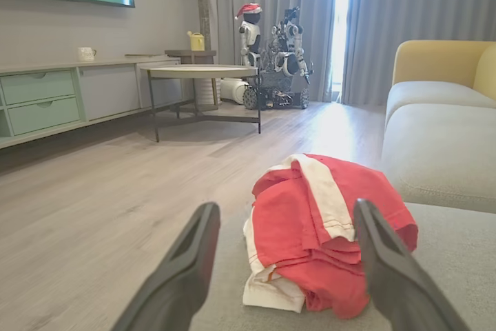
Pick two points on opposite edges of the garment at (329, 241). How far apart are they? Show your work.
Actual span ≈ 15.8 cm
Opposite edges: (320, 310), (340, 160)
Apparent span = √((340 - 320)² + (310 - 160)²) = 151 px
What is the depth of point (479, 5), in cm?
319.5
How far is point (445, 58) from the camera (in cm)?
267.7
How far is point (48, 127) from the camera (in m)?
1.82
